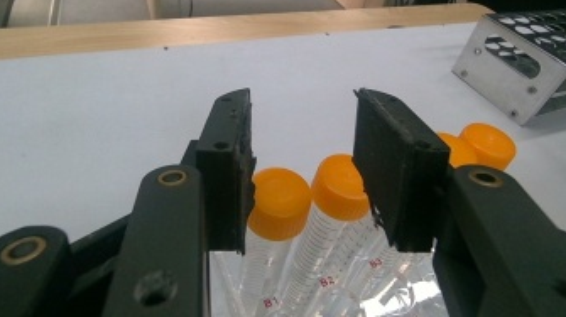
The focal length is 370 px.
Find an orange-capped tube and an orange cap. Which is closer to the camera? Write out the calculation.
Orange-capped tube: at (492, 144), depth ~ 14.4 cm
Orange cap: at (340, 196), depth ~ 11.6 cm
Compare the depths: 11.6 < 14.4
Answer: orange cap
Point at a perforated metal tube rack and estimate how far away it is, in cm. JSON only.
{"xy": [541, 59], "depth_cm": 34.0}
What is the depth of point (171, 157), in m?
0.276
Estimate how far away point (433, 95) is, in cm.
39.1
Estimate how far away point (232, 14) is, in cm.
197.3
